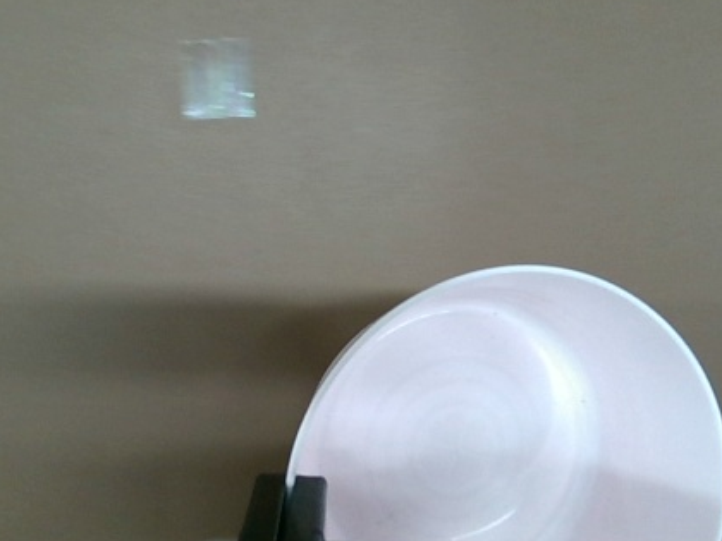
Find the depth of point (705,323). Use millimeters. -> 281mm.
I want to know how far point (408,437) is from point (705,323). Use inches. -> 6in.
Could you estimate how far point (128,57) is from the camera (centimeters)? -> 24cm.
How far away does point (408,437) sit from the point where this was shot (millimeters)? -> 192mm.
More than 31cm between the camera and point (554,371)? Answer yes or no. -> No.
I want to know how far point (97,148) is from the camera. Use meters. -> 0.25m.
